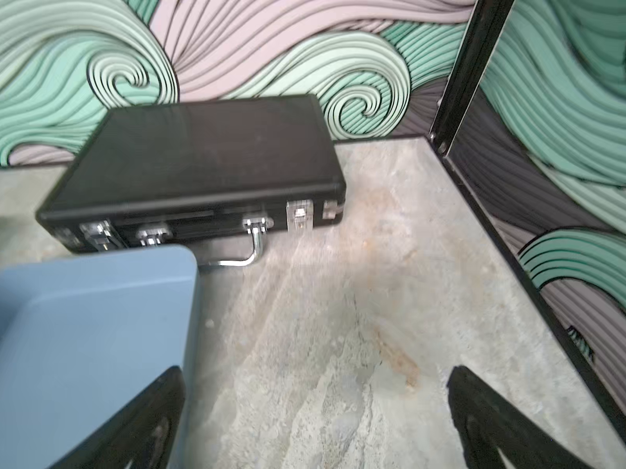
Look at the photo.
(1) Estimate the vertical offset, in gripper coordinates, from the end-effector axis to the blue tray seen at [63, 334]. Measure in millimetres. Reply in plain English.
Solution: Move 93 millimetres down.
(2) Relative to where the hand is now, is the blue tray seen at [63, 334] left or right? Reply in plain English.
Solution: The blue tray seen at [63, 334]? left.
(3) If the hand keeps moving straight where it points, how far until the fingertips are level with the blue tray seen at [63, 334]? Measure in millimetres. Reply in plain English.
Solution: 108 millimetres in the pointing direction.
